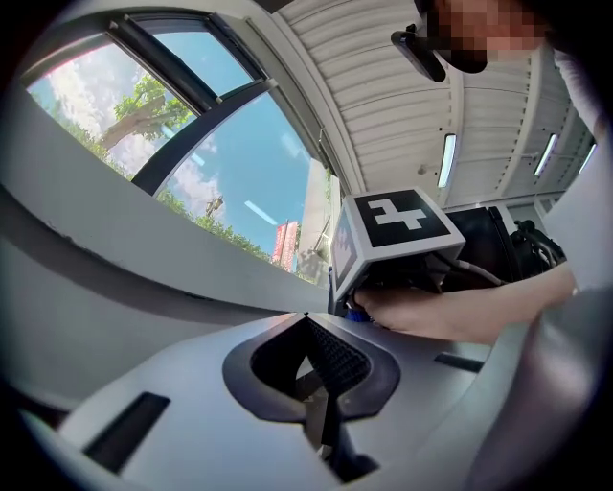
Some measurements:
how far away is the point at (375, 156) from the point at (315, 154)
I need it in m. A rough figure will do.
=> Roughly 1.5 m
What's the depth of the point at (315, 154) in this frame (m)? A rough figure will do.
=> Roughly 1.6 m
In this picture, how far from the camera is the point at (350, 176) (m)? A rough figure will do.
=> Roughly 2.5 m
